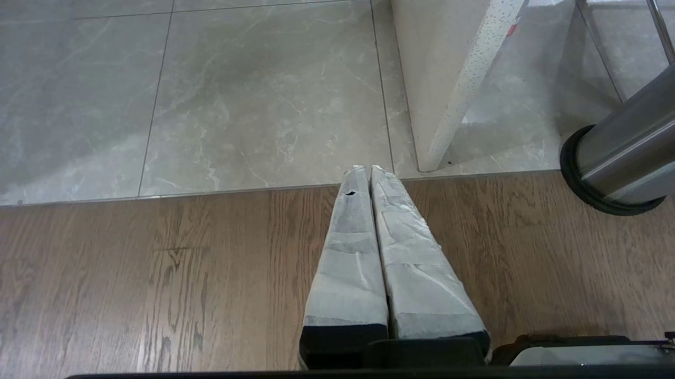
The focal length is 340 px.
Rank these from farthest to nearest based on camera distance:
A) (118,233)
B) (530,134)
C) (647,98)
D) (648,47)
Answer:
(648,47)
(530,134)
(118,233)
(647,98)

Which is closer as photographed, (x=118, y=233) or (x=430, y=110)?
(x=430, y=110)

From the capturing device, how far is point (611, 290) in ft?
2.29

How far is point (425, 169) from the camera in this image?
79.4 centimetres

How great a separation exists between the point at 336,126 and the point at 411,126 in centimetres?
18.5

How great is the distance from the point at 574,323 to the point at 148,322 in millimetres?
853

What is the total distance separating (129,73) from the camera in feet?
3.10

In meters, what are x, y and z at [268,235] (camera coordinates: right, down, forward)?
(-0.151, 0.087, 0.757)

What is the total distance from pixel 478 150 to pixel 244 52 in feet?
2.25

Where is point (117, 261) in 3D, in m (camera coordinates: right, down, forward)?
(-0.478, 0.142, 0.743)

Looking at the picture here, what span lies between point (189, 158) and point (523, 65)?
0.91 m

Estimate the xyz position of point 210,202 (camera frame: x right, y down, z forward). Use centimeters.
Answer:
(-29.1, 1.6, 78.8)

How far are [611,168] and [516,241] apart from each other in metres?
0.23

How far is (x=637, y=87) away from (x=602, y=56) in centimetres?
12.0

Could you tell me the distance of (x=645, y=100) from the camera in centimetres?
59.5

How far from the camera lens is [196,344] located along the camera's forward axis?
2.208 ft

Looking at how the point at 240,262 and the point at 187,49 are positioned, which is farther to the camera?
the point at 187,49

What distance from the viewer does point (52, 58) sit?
38.24 inches

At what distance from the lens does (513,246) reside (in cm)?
73.7

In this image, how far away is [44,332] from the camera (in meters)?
0.70

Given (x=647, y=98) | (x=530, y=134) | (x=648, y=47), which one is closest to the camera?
(x=647, y=98)

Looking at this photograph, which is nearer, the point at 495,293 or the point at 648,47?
the point at 495,293

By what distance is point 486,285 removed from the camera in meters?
0.71
